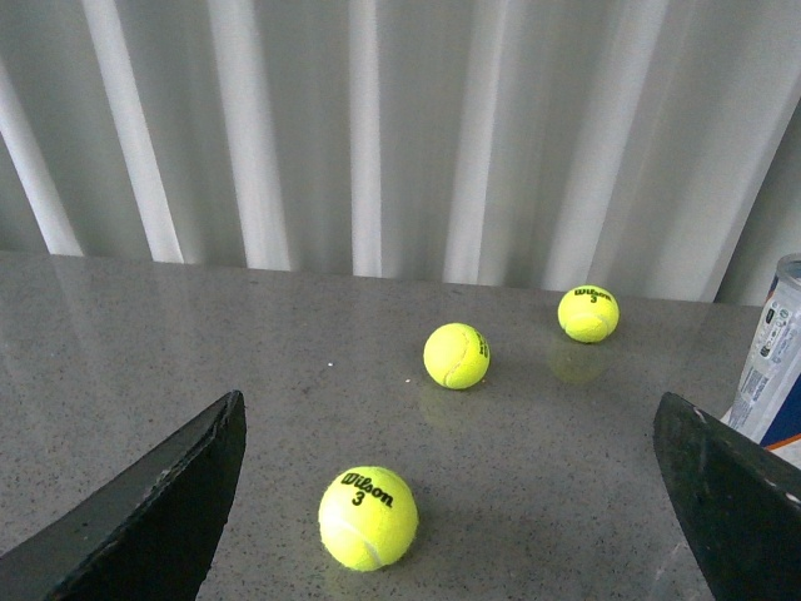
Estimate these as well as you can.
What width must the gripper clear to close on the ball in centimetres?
about 6.8cm
